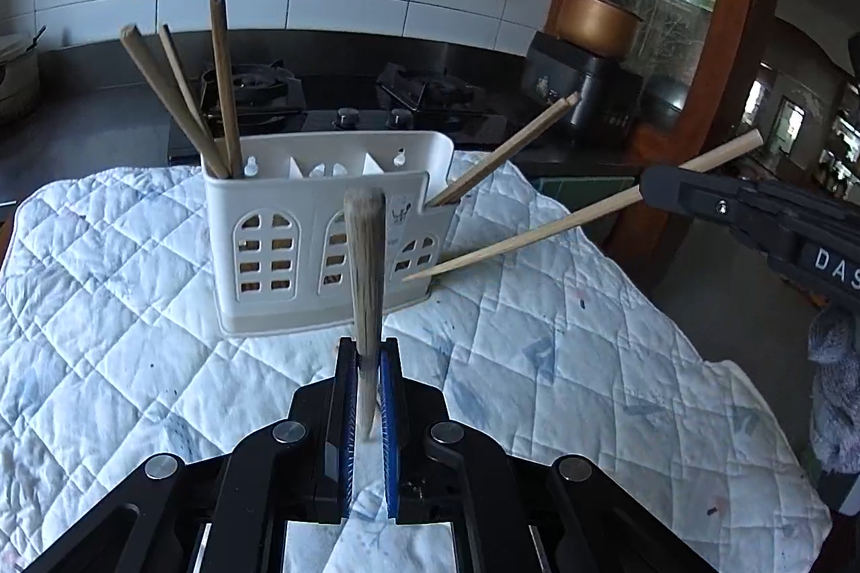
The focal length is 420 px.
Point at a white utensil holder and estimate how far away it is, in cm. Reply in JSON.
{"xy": [278, 234], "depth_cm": 26.4}
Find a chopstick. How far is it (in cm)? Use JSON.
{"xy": [132, 39], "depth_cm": 11.9}
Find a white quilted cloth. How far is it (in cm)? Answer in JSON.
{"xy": [105, 364], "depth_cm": 26.5}
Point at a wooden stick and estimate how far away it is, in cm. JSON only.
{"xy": [558, 109], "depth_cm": 23.5}
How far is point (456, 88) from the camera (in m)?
0.90
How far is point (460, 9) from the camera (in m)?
1.04
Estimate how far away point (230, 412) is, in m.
0.26
